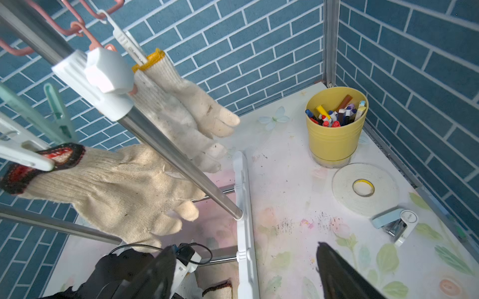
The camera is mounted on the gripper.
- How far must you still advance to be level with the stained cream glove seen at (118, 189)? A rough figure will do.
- 0.11 m
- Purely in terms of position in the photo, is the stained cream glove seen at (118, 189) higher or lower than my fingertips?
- higher
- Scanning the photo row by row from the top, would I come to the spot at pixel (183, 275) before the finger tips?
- no
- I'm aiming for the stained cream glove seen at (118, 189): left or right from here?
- left
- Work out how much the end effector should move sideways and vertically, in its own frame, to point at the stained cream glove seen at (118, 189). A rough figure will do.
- 0.16 m to the left, then 0.05 m down
